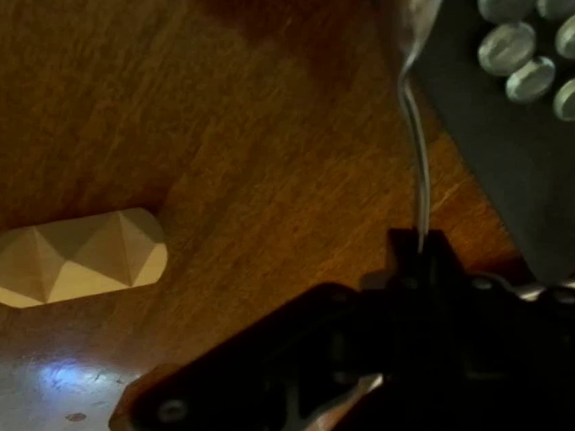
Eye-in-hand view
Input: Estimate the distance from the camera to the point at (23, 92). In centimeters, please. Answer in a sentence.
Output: The point at (23, 92) is at a depth of 17.5 centimeters.
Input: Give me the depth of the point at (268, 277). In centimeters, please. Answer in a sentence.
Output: Along the camera's viewing axis, the point at (268, 277) is 26.1 centimeters out.
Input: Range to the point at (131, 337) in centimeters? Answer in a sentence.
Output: Looking through the camera, the point at (131, 337) is about 28.1 centimeters away.
